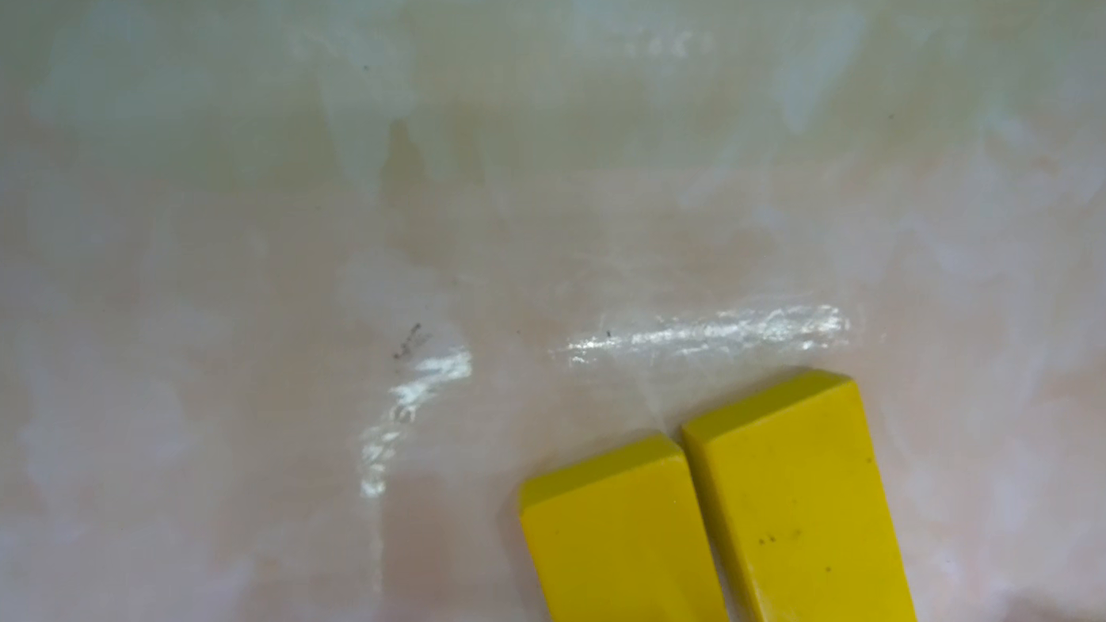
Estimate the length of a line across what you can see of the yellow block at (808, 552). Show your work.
Actual size ≈ 3.1 cm
Edge pixels: (729, 575), (892, 528)
Apparent size = √((892 − 729)² + (575 − 528)²) = 170 px
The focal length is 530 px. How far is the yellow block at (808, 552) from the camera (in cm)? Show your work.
Depth = focal length × actual size ÷ apparent size = 530 × 3.1 ÷ 170 = 9.7 cm
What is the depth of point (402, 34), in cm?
9.1
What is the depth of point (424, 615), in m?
0.103
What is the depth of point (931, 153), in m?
0.106
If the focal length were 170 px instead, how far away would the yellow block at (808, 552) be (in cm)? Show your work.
Depth = focal length × actual size ÷ apparent size = 170 × 3.1 ÷ 170 = 3.1 cm
